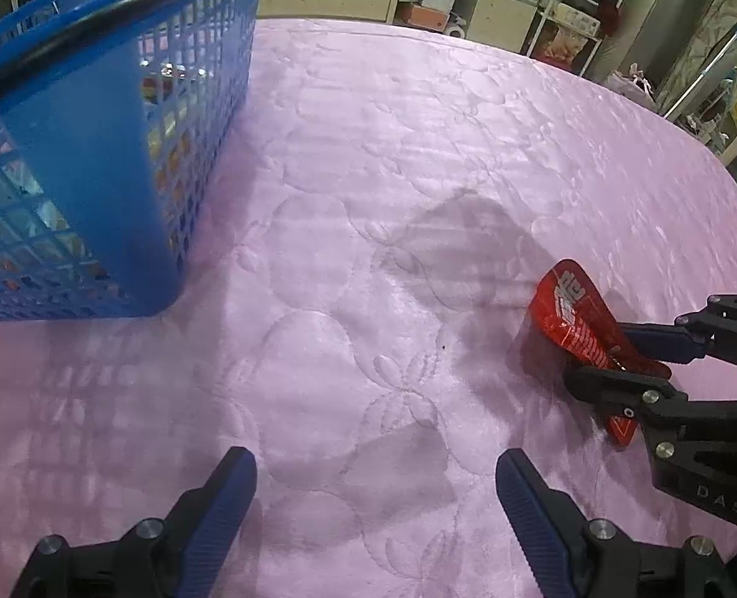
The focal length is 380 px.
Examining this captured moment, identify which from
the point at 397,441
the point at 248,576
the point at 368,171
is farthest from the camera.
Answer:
the point at 368,171

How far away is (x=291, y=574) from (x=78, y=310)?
0.136 m

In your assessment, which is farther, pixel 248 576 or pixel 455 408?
pixel 455 408

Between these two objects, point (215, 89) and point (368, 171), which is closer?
point (215, 89)

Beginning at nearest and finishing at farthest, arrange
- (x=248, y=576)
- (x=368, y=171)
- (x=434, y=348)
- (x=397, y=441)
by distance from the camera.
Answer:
1. (x=248, y=576)
2. (x=397, y=441)
3. (x=434, y=348)
4. (x=368, y=171)

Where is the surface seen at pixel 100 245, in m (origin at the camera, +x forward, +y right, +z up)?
(0.099, -0.085, 0.020)

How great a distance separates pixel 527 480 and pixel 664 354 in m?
0.106

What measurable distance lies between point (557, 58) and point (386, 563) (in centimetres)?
187.2

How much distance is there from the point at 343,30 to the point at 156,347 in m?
0.390

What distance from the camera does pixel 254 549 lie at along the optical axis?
0.104 m

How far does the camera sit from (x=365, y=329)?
0.155 metres

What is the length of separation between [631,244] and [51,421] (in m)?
0.351

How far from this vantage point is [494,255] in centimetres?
18.9

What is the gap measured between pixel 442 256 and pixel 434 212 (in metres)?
0.031

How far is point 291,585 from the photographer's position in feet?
0.325

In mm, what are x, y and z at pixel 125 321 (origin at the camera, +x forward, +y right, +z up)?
(141, -105, -7)

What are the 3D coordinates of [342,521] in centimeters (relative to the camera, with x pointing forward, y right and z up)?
(11.4, -0.9, -7.6)

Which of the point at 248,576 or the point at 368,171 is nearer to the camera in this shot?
the point at 248,576

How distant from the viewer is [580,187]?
0.807 ft

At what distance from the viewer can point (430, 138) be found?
23.9 cm

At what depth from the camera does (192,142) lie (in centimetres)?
14.2

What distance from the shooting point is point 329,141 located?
22.1 cm

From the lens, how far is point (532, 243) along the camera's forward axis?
0.656 ft
